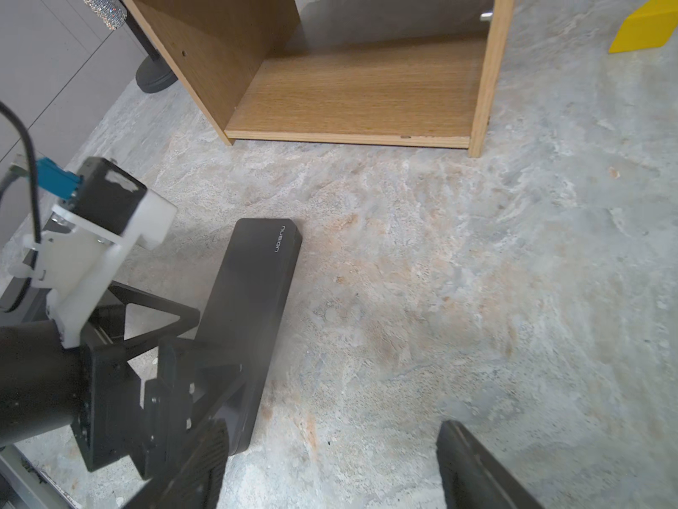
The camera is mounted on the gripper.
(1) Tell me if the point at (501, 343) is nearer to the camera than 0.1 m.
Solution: No.
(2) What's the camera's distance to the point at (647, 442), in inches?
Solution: Looks like 6.7 in.
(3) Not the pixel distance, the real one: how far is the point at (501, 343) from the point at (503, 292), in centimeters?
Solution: Estimated: 3.7 cm.
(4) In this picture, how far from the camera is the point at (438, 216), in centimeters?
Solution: That's 27.2 cm.
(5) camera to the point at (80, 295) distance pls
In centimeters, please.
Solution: The depth is 16.7 cm.
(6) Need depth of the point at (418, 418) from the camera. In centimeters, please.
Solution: 20.6 cm or so.
